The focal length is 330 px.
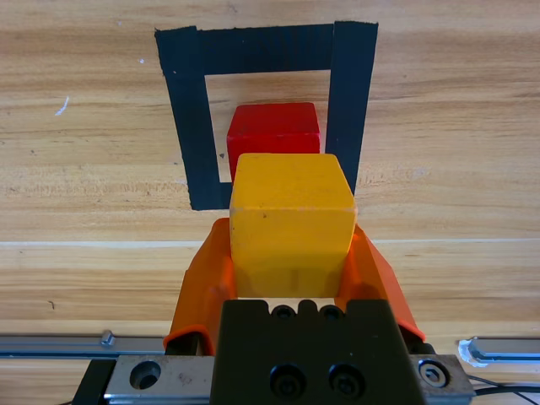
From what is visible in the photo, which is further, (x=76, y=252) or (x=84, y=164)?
(x=76, y=252)

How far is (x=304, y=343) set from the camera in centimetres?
7.1

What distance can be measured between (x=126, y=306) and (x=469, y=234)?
0.27 meters

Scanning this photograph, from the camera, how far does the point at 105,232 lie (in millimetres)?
227

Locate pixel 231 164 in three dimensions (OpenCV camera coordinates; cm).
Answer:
(-1.7, -2.0, 14.7)

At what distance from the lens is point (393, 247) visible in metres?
0.23

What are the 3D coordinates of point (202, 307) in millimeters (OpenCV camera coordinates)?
(-19, 28, 95)

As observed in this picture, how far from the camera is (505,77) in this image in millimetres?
159

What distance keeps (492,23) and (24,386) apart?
0.51 metres

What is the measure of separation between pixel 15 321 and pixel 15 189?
0.15m

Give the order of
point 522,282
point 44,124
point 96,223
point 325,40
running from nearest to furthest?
point 325,40
point 44,124
point 96,223
point 522,282

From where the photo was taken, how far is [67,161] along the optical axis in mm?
194

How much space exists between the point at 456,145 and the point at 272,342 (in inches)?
6.42

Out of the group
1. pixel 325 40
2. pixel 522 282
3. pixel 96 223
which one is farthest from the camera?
pixel 522 282

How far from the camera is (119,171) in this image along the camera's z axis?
0.649 ft

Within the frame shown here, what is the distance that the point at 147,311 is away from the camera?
278 mm

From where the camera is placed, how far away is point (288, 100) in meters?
0.17

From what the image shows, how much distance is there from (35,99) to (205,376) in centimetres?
17.5

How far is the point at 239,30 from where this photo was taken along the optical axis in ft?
0.49

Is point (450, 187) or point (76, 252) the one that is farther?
point (76, 252)

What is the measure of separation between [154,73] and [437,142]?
15.3 cm

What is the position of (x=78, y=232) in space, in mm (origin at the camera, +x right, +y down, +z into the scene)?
(-133, 16, 227)

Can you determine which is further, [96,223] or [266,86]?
[96,223]
